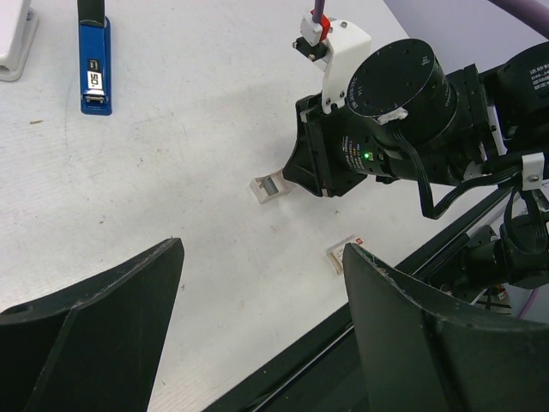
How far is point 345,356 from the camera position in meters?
0.401

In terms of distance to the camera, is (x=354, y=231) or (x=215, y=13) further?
(x=215, y=13)

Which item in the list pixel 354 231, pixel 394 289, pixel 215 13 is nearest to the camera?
pixel 394 289

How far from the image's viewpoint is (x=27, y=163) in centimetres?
34.1

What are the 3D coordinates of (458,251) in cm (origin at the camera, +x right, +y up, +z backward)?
(28.6, -6.3, -51.6)

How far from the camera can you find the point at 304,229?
1.443ft

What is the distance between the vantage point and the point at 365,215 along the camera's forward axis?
488mm

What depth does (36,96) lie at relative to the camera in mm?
368

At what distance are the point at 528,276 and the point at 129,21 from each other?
610mm

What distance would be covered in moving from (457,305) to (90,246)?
342 millimetres

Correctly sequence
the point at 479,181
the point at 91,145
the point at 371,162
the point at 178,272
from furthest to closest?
the point at 91,145 > the point at 371,162 > the point at 479,181 > the point at 178,272

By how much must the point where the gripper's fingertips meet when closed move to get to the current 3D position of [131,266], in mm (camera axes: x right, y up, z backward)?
(-41, -1, 41)

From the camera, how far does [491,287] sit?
21.23 inches

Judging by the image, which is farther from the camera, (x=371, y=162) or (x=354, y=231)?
(x=354, y=231)

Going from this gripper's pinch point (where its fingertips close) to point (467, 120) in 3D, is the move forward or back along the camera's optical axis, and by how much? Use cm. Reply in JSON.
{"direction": "forward", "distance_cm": 6.7}

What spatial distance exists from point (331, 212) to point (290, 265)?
10.2cm

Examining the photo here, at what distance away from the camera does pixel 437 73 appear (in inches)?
7.51

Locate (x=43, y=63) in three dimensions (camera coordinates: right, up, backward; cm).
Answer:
(-26.5, 16.9, -38.4)

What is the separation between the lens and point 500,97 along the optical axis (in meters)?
0.222

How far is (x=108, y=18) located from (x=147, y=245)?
31.4 centimetres

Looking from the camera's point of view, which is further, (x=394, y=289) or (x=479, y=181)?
(x=479, y=181)

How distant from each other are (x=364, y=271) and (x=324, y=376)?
1.054 ft

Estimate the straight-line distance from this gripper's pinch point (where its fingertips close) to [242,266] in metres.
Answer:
0.247

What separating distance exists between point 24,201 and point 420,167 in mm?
358

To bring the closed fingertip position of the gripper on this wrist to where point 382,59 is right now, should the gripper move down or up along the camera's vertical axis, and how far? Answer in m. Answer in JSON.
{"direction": "up", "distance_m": 0.111}

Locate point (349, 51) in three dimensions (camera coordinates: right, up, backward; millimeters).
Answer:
(64, 132, -280)

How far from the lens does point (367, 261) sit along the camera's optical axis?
114mm
